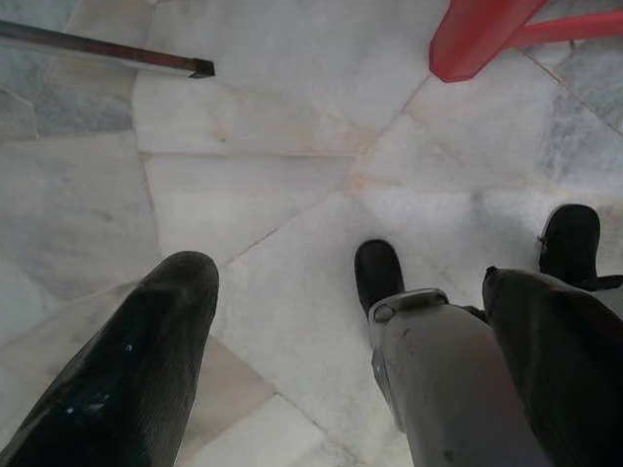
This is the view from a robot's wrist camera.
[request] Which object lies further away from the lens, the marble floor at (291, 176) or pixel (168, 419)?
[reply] marble floor at (291, 176)
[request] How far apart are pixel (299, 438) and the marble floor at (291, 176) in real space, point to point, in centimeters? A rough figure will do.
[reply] 43
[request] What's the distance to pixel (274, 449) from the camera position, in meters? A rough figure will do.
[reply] 0.66
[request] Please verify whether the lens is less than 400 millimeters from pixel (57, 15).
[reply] No.
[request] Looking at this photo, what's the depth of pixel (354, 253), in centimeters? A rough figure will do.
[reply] 62
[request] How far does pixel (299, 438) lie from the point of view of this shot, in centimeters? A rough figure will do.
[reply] 66
